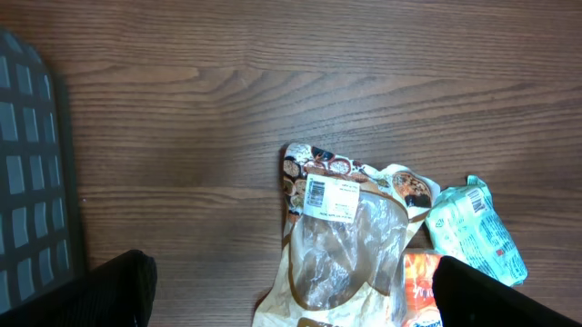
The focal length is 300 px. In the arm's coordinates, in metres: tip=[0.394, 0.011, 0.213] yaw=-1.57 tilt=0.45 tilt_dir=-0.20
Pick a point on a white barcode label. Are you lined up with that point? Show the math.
White barcode label: at (332, 193)
Where the gripper would land: (271, 193)
Error right in the picture ≈ 0.054 m
Error up in the picture ≈ 0.005 m
Picture right, in the arm's axes = (cos(yaw), sin(yaw)) = (cos(-1.57), sin(-1.57)) = (0.001, -1.000)
Picture up, in the arm's axes = (-sin(yaw), cos(yaw)) = (1.000, 0.001)
Move = error right * picture right + error up * picture up = 0.054 * (0.001, -1.000) + 0.005 * (1.000, 0.001) = (0.005, -0.054) m
Goal = tip + move = (0.394, 0.011) + (0.005, -0.054) = (0.399, -0.043) m
Length of the move = sqrt(0.005^2 + (-0.054)^2) = 0.054 m
Lined up (within 0.02 m)? 0.054 >= 0.02, so no
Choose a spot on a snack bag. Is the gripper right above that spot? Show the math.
Snack bag: at (469, 234)
Where the gripper would land: (271, 193)
Error right in the picture ≈ 0.210 m
Error up in the picture ≈ -0.043 m
Picture right, in the arm's axes = (cos(yaw), sin(yaw)) = (cos(-1.57), sin(-1.57)) = (0.001, -1.000)
Picture up, in the arm's axes = (-sin(yaw), cos(yaw)) = (1.000, 0.001)
Move = error right * picture right + error up * picture up = 0.210 * (0.001, -1.000) + (-0.043) * (1.000, 0.001) = (-0.043, -0.210) m
Goal = tip + move = (0.394, 0.011) + (-0.043, -0.210) = (0.351, -0.199) m
Length of the move = sqrt((-0.043)^2 + (-0.210)^2) = 0.214 m
Lined up (within 0.02 m)? 0.214 >= 0.02, so no
